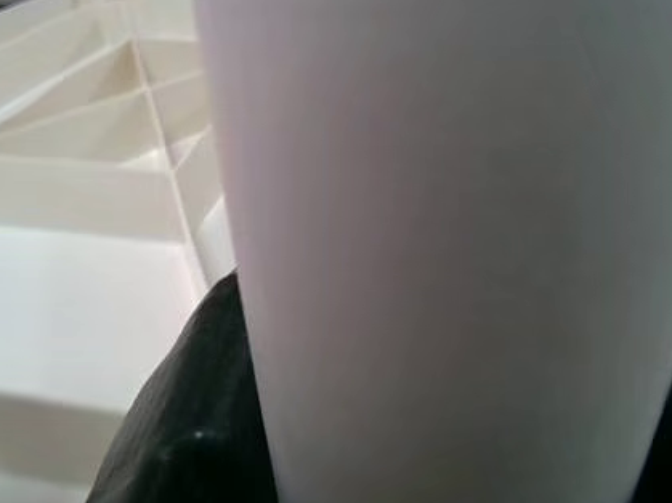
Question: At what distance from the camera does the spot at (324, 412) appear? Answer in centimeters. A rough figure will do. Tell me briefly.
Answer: Relative to the camera, the spot at (324, 412) sits at a depth of 6 cm.

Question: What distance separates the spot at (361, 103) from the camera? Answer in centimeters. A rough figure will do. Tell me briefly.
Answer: The z-distance from the camera to the spot at (361, 103) is 5 cm.

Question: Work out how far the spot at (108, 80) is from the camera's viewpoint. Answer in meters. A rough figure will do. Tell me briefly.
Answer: The distance between the lens and the spot at (108, 80) is 0.37 m.

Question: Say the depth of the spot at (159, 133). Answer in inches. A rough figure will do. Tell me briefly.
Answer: The spot at (159, 133) is at a depth of 12 in.

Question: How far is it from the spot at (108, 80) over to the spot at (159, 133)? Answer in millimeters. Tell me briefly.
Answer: The 3D distance between the spot at (108, 80) and the spot at (159, 133) comes to 86 mm.

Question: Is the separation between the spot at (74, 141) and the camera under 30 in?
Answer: Yep

